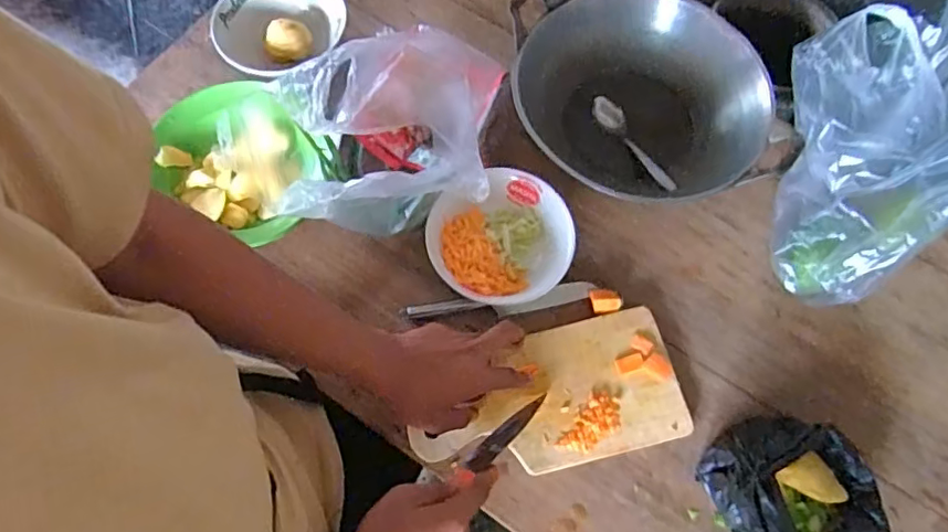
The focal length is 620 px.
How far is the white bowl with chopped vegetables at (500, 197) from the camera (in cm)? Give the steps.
Opposite edges: (424, 236), (576, 236)
Physical size ≈ 16.8 cm
Size in pixels = 576 - 424 = 152 px
Distance = focal length × physical size / size in pixels = 620 × 16.8 / 152 = 68.5 cm
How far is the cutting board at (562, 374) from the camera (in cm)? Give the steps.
Opposite edges: (408, 438), (673, 368)
Physical size ≈ 28.7 cm
Size in pixels = √((673 - 408)² + (438 - 368)²) = 274 px
Distance = focal length × physical size / size in pixels = 620 × 28.7 / 274 = 64.9 cm
